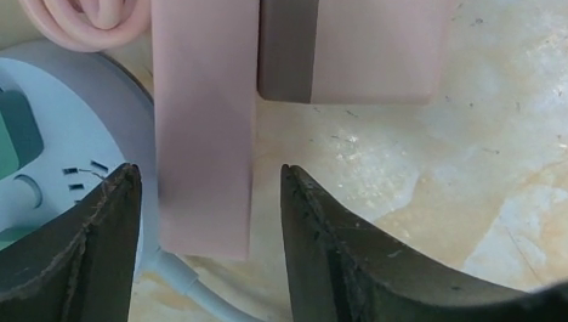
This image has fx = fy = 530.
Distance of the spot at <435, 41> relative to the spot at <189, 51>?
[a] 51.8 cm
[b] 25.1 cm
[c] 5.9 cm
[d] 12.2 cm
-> [c]
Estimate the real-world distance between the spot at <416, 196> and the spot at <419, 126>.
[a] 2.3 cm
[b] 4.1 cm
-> [a]
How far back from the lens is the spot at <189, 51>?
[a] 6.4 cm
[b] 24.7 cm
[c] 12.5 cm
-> [c]
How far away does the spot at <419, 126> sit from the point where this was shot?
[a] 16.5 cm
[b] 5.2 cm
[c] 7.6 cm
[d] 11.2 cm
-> [a]
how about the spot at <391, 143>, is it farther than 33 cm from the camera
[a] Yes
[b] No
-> [b]
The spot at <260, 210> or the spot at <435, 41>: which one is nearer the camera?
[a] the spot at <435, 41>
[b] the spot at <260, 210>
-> [a]
